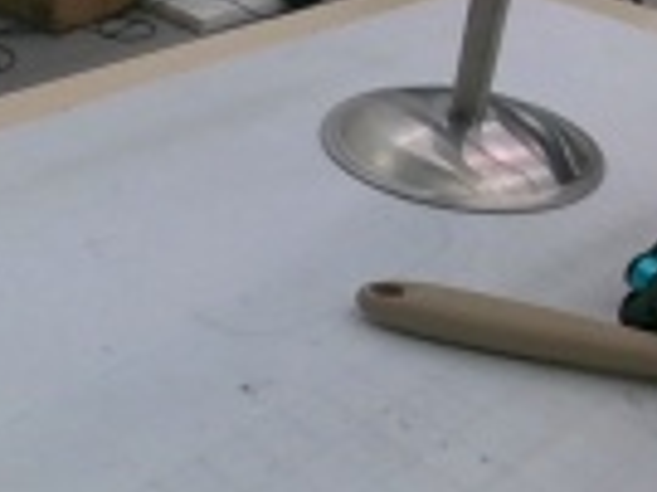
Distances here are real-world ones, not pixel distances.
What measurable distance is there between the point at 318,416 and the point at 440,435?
0.144 ft

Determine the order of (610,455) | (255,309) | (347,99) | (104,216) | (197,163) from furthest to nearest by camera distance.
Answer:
1. (347,99)
2. (197,163)
3. (104,216)
4. (255,309)
5. (610,455)

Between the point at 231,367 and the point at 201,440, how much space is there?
0.147 ft

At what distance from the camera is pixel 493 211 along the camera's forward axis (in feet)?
1.753

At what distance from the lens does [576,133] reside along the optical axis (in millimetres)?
616

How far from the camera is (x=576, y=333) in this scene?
42.4 cm

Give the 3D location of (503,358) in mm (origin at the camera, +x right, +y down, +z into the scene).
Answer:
(68, 45, 432)

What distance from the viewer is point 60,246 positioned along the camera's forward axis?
468mm

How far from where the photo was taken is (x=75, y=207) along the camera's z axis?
0.500 m

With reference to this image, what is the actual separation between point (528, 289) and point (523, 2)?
395 millimetres

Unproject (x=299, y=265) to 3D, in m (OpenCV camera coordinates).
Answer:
(-0.015, 0.009, 0.475)

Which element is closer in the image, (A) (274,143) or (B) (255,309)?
(B) (255,309)

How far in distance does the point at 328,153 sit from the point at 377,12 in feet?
0.793

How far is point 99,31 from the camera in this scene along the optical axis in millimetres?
2374

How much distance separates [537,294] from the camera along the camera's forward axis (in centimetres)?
47.5

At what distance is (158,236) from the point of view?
19.07 inches

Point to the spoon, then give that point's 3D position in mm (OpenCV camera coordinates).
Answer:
[566, 338], at (90, 37, 424)

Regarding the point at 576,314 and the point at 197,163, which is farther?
the point at 197,163
